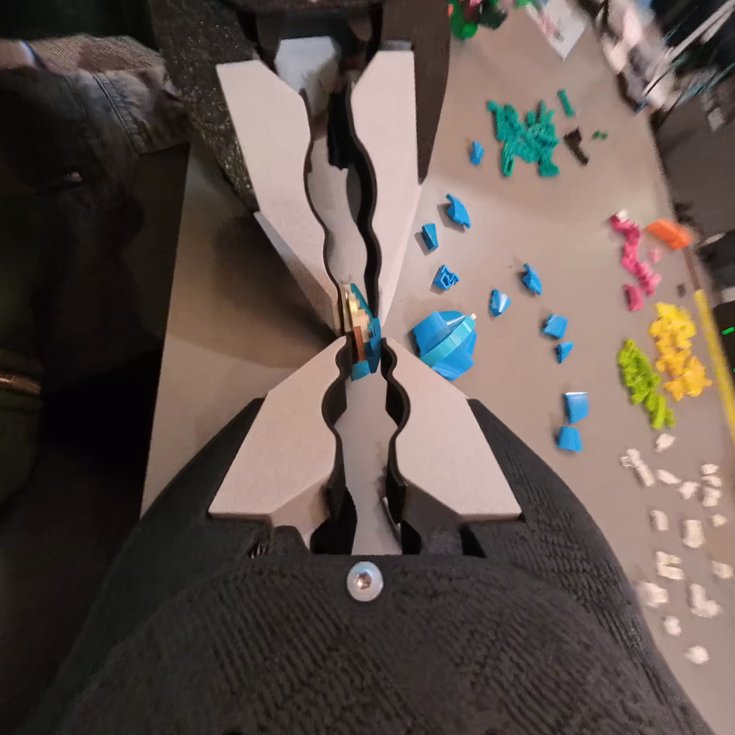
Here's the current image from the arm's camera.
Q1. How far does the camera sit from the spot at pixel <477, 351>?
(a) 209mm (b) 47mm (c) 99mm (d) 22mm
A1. a

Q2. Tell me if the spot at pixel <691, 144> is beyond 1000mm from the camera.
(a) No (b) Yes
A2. a

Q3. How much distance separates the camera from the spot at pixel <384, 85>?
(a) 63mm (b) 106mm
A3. b

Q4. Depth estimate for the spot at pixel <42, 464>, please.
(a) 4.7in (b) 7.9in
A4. b

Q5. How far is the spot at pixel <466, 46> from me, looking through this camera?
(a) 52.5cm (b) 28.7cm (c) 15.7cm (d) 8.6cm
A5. b

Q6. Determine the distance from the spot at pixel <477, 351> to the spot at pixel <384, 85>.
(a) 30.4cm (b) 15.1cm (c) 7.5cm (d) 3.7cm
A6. b

